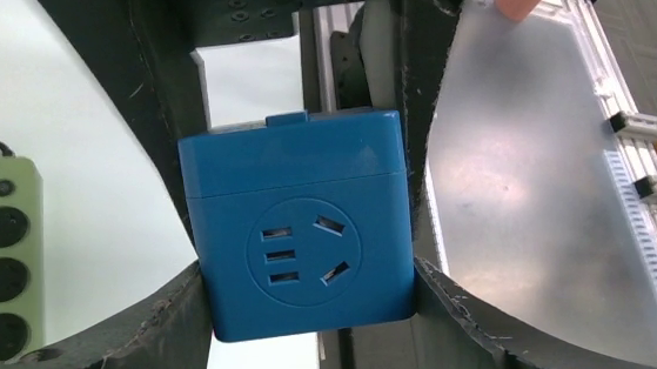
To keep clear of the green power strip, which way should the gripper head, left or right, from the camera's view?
right
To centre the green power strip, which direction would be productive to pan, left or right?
left
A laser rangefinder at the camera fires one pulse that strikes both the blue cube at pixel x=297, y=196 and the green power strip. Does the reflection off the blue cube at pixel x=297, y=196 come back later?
no
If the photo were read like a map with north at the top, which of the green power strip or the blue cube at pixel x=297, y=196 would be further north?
the blue cube
